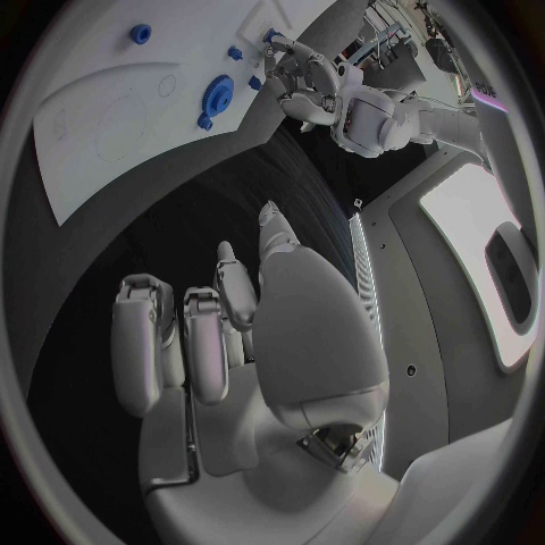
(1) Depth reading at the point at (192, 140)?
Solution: It's about 0.218 m away.
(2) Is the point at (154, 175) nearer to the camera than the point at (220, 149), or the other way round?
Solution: Closer: the point at (154, 175)
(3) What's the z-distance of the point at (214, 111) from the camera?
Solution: Somewhere near 0.187 m.
